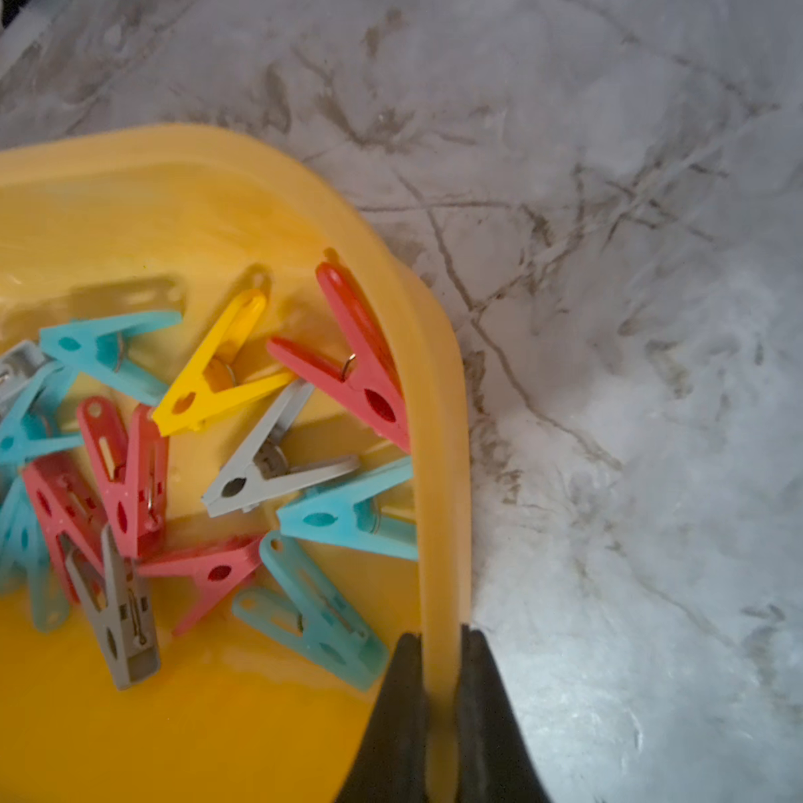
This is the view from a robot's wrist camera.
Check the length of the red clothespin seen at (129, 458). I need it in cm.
about 5.1 cm
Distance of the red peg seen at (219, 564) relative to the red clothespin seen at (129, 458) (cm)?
about 4.4 cm
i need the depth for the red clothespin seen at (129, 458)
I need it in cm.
about 14.9 cm
